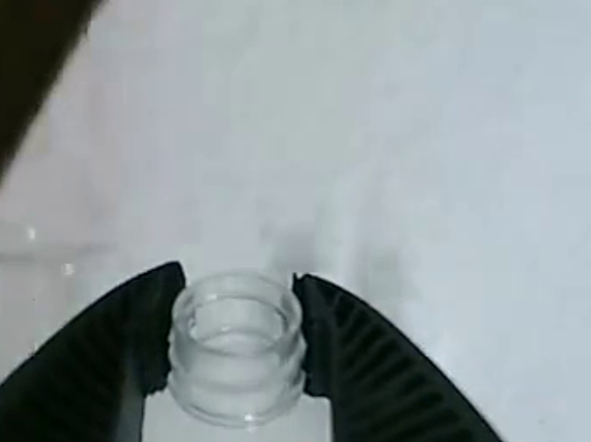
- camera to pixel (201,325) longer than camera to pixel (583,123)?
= No.
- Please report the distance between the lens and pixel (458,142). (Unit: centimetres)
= 26.1
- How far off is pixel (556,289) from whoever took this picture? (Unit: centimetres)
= 27.8
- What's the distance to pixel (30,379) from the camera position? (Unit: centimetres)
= 10.7
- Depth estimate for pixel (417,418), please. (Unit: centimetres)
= 10.5
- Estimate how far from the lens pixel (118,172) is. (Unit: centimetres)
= 23.2
